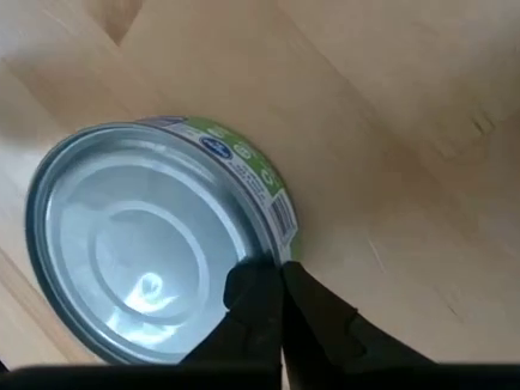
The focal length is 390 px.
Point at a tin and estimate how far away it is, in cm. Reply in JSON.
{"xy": [270, 244], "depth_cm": 9.9}
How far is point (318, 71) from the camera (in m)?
0.108
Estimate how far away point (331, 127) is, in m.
0.113
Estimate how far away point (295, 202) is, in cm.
12.6
